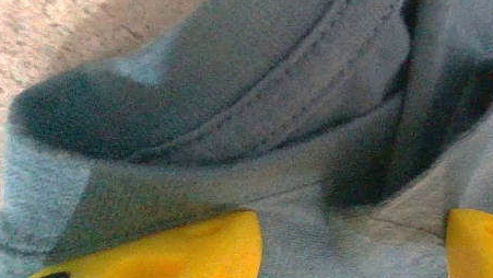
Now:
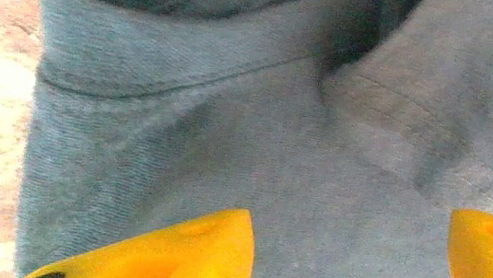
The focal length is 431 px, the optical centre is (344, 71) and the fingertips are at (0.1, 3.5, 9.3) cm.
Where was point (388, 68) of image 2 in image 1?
[405, 208]
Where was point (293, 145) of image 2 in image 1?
[293, 266]
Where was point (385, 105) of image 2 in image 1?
[398, 239]
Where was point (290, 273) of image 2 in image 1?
out of view
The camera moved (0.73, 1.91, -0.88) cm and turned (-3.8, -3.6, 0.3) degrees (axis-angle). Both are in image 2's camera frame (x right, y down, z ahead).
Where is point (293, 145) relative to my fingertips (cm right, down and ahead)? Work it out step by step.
In image 1: (293, 266)
Lens distortion: small
With the camera's turn undone = (293, 266) rotated by (3.8, 3.6, -0.3) degrees = (322, 232)
Disparity in y = 232 - 145 = 87 px
Pixels from centre = 232 - 71 = 161 px
Depth = (focal length * move down - pixels from centre * move ahead) / disparity = (431 * 1.91 - 161 * (-0.88)) / 87 = (823.21 - (-141.68)) / 87 = 964.89 / 87 = 11.1 cm
Right of the camera = (x - centre x) * depth / focal length = (293 - 344) * 11.1 / 431 = -1.3 cm
Down from the camera = (y - centre y) * depth / focal length = (145 - 71) * 11.1 / 431 = 1.9 cm
Offset = (right, down, depth) - fingertips = (-1.3, 1.9, 11.1) - (0.1, 3.5, 9.3) = (-1.4, -1.6, 1.8) cm
If I closed now, would that point be between the fingertips? no
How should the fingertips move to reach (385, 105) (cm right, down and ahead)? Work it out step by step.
In image 1: (398, 239)
Lens distortion: small
With the camera's turn undone = (398, 239) rotated by (3.8, 3.6, -0.3) degrees = (425, 208)
Disparity in y = 208 - 105 = 103 px
Pixels from centre = 208 - 71 = 137 px
Depth = (focal length * move down - pixels from centre * move ahead) / disparity = (431 * 1.91 - 137 * (-0.88)) / 103 = (823.21 - (-120.56)) / 103 = 943.77 / 103 = 9.2 cm
Right of the camera = (x - centre x) * depth / focal length = (385 - 344) * 9.2 / 431 = 0.9 cm
Down from the camera = (y - centre y) * depth / focal length = (105 - 71) * 9.2 / 431 = 0.7 cm
Offset = (right, down, depth) - fingertips = (0.9, 0.7, 9.2) - (0.1, 3.5, 9.3) = (0.8, -2.8, -0.1) cm
If I closed now, would that point be between the fingertips? no
